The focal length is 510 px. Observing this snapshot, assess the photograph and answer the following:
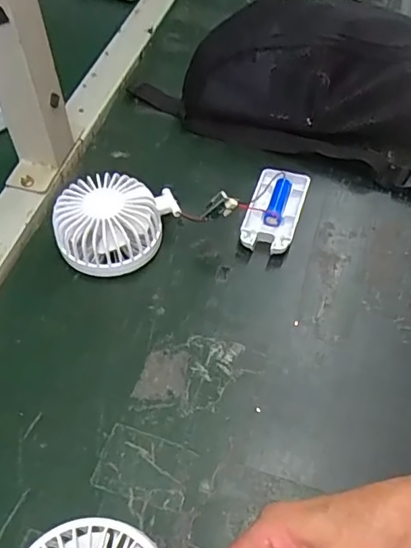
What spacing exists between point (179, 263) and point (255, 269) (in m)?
0.065

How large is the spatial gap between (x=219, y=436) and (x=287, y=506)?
0.291 ft

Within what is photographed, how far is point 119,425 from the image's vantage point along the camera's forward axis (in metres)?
0.351

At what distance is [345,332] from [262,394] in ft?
0.282

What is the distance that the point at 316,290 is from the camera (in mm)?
419

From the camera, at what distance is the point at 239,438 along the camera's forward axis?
34.4cm

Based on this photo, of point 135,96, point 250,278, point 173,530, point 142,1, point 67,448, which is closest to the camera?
point 173,530

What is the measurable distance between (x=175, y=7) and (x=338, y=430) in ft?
1.862

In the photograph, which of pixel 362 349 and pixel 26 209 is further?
pixel 26 209

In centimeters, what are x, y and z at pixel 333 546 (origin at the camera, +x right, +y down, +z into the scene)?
(6.3, 13.2, 23.6)

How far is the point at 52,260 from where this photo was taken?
0.448 meters

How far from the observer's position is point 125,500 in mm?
319

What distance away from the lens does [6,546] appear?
30.3 centimetres

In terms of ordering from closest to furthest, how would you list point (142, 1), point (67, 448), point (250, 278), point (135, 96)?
point (67, 448)
point (250, 278)
point (135, 96)
point (142, 1)

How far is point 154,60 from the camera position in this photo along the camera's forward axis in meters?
0.628

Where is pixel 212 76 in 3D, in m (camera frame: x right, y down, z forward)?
(0.007, -0.186, 0.512)

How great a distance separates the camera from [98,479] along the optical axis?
0.328m

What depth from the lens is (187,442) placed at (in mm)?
343

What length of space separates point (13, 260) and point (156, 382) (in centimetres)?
17.1

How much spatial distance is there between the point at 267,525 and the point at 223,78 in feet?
1.321

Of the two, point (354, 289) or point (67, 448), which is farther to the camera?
point (354, 289)

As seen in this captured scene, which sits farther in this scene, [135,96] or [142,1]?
[142,1]

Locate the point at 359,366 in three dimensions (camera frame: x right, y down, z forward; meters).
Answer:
(0.115, 0.069, 0.375)
